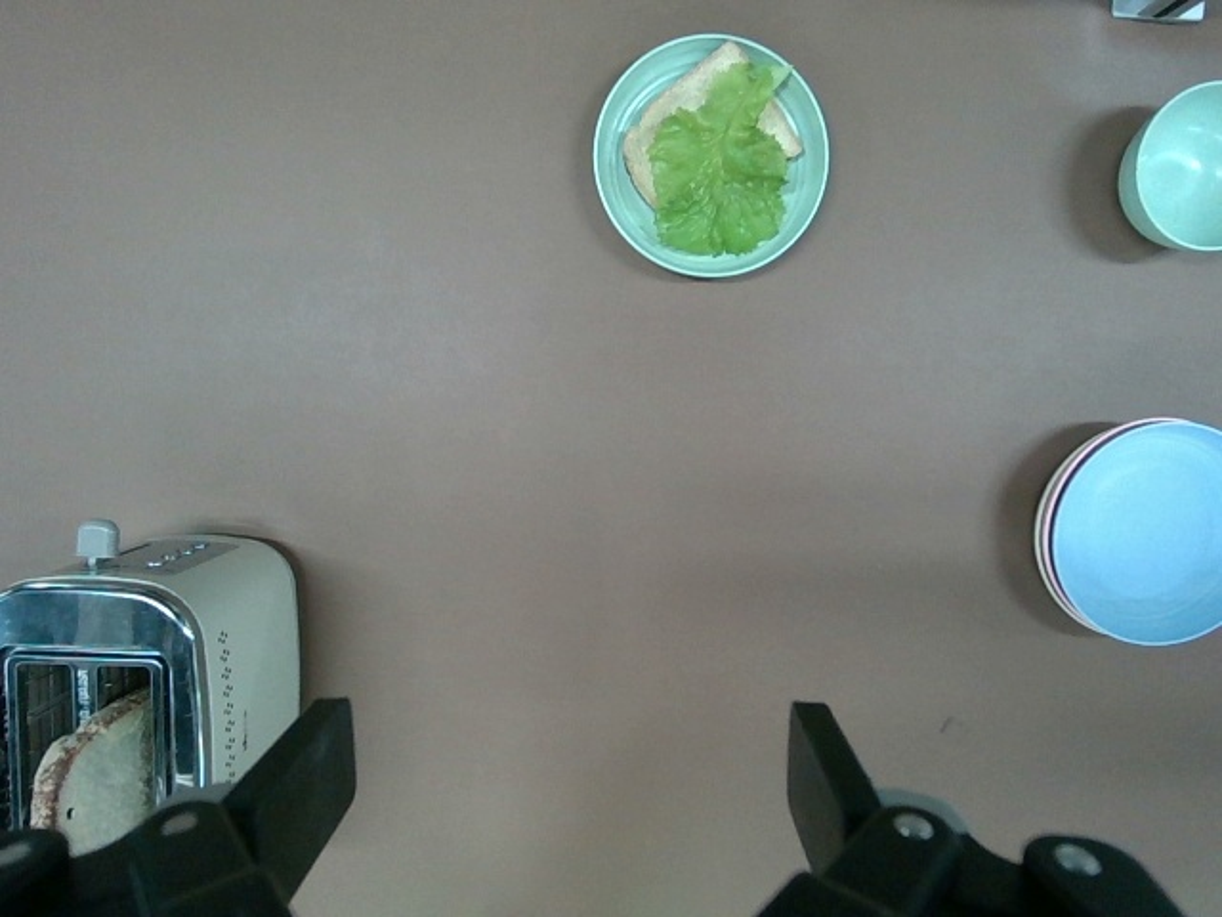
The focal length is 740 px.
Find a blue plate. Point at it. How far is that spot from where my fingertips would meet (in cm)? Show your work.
Where the fingertips would meet: pixel (570, 746), depth ~ 16.4 cm
Blue plate: pixel (1138, 511), depth ~ 65.9 cm
Forward = object depth - fingertip depth = 65.9 - 16.4 = 49.5 cm
Right of the fingertips ~ 47.9 cm
Down from the fingertips ~ -2.2 cm
Straight-line distance = sqrt(forward**2 + right**2 + down**2) = sqrt(49.5**2 + 47.9**2 + (-2.2)**2) = 68.9 cm
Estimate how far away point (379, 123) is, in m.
0.619
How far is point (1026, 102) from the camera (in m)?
0.636
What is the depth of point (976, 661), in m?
0.688
